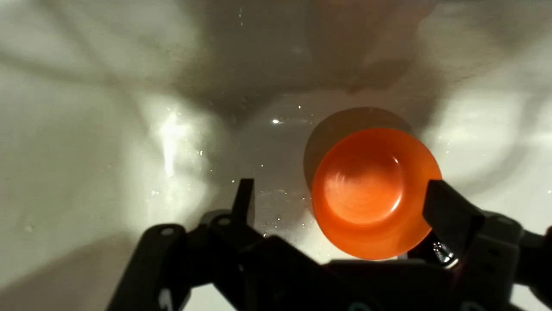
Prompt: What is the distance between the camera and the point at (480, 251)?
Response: 3.6 inches

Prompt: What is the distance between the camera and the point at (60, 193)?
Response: 9.1 inches

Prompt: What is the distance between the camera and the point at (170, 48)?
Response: 11.9 inches

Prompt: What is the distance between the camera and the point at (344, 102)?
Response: 12.4 inches

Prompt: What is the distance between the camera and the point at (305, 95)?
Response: 12.4 inches

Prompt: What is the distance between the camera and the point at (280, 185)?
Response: 12.7 inches

